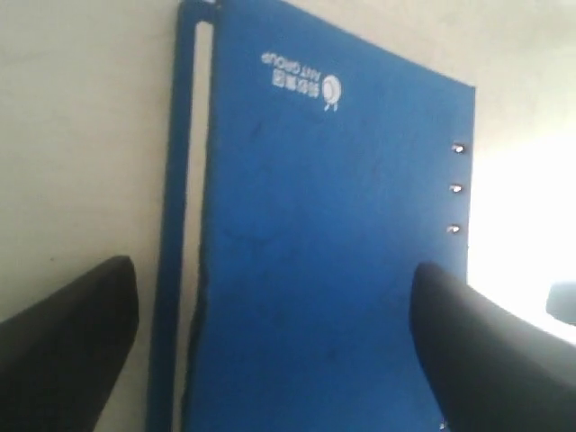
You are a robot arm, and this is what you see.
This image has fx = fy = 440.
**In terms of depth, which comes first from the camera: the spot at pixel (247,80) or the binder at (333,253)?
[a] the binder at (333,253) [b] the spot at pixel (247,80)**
b

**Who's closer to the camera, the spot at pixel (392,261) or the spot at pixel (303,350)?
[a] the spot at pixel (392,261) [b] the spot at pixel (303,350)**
b

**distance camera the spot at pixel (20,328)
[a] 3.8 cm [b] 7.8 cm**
b

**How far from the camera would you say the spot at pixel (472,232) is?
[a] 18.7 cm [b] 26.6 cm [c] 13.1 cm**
b

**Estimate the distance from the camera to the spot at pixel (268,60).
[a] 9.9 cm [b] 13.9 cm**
b

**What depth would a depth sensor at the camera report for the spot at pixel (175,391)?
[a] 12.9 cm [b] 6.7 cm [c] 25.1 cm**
a

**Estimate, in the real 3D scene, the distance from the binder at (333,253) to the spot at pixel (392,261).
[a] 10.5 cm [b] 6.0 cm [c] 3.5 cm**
c

